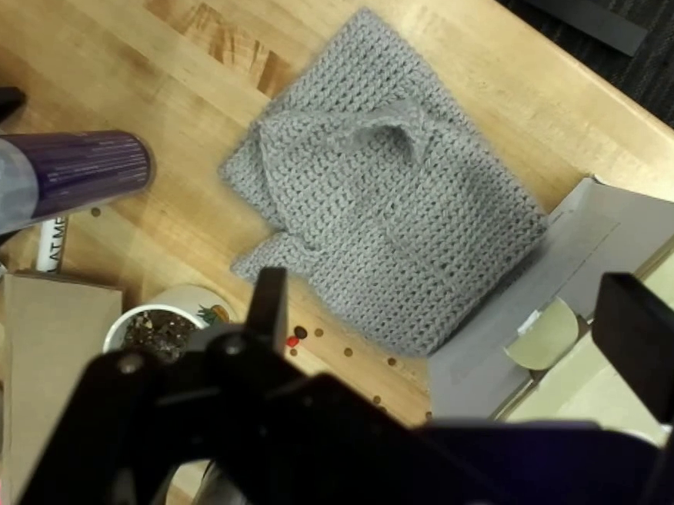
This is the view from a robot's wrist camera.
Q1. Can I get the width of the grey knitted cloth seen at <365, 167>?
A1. Something like 18.5 centimetres.

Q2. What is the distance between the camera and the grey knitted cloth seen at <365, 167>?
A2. About 36.0 centimetres from the camera.

